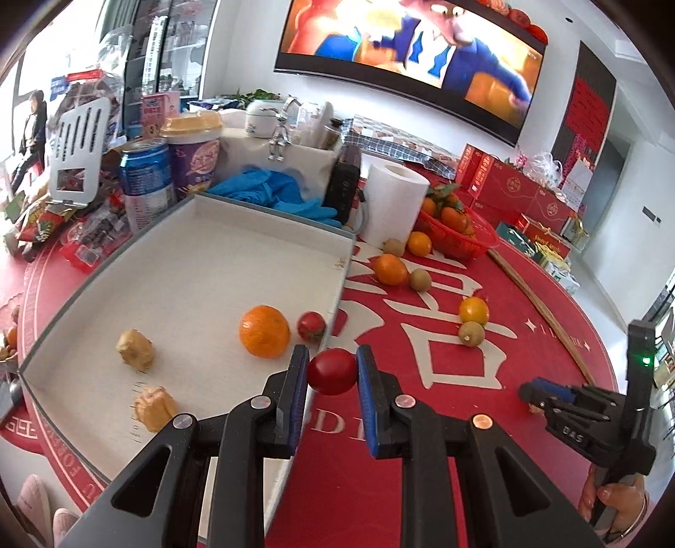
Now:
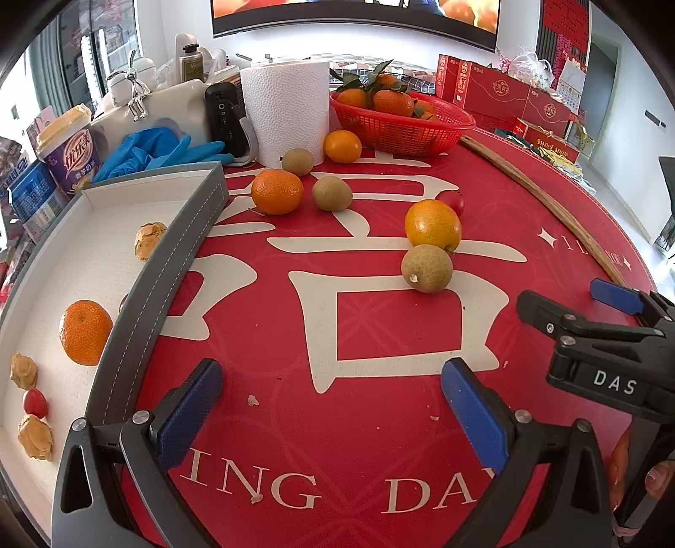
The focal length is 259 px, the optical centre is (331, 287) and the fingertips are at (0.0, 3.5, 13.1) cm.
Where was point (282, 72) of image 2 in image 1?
[402, 183]
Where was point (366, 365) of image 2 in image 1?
[445, 377]
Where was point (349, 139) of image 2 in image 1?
[425, 240]
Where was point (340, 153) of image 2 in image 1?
[418, 248]
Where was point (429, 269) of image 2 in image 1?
[475, 335]
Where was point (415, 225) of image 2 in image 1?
[467, 310]
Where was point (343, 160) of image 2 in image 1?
[419, 254]
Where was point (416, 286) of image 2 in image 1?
[466, 343]
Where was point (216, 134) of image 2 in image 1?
[329, 200]
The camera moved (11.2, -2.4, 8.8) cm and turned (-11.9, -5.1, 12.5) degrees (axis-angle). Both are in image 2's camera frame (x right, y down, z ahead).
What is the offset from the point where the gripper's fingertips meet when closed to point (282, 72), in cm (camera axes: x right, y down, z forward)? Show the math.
Same point in image 1: (402, 183)
Lens distortion: too large to triangulate
Estimated depth ≈ 14.4 cm
Right of the camera ≈ -3.7 cm
Down from the camera ≈ -16.3 cm
From the fingertips = (right, down, depth) - fingertips = (-3.7, -16.3, 14.4) - (0.0, 3.5, 13.1) = (-3.7, -19.8, 1.3) cm
Between the fingers? no
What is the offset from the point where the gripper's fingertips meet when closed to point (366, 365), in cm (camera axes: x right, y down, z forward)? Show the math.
Same point in image 1: (445, 377)
Lens distortion: too large to triangulate
Estimated depth ≈ 11.3 cm
Right of the camera = (x - centre x) * depth / focal length = (366 - 331) * 11.3 / 259 = 1.5 cm
Down from the camera = (y - centre y) * depth / focal length = (365 - 287) * 11.3 / 259 = 3.4 cm
From the fingertips = (right, down, depth) - fingertips = (1.5, 3.4, 11.3) - (0.0, 3.5, 13.1) = (1.5, -0.1, -1.8) cm
Between the fingers? yes
